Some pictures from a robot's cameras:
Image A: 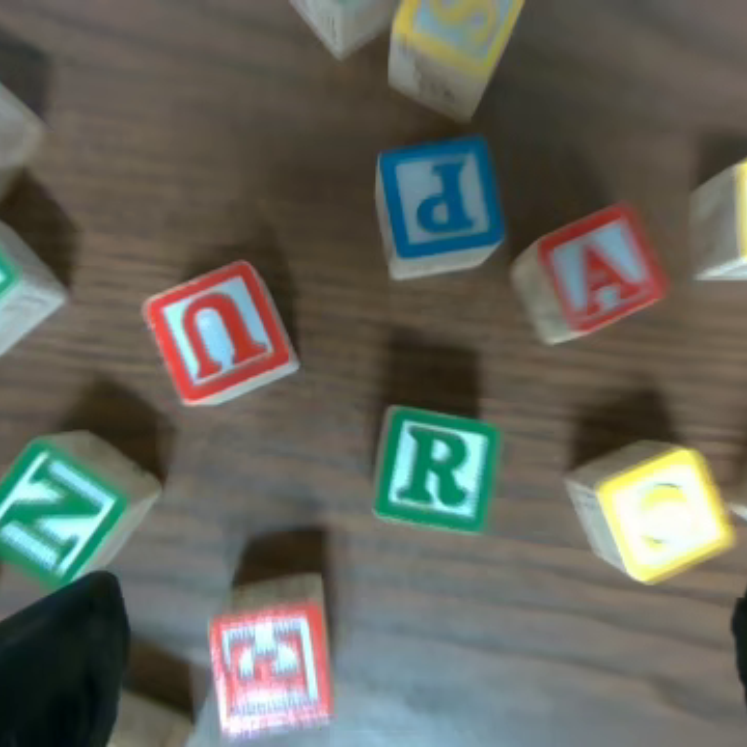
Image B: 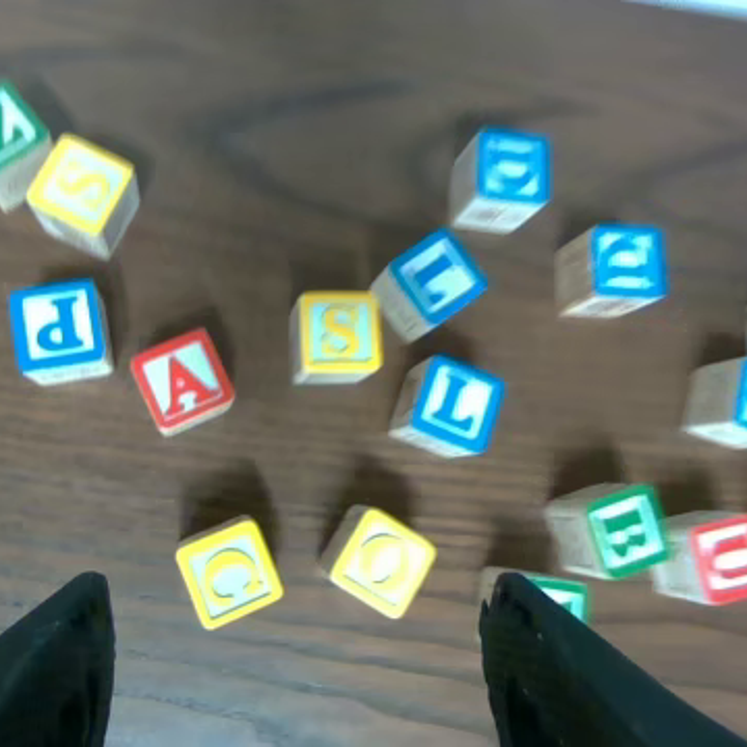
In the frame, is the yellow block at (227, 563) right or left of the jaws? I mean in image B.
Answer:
Left.
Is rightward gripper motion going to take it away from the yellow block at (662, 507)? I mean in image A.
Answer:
No.
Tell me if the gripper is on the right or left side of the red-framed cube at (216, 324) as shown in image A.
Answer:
Right.
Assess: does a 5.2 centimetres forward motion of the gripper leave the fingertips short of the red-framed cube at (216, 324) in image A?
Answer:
Yes.
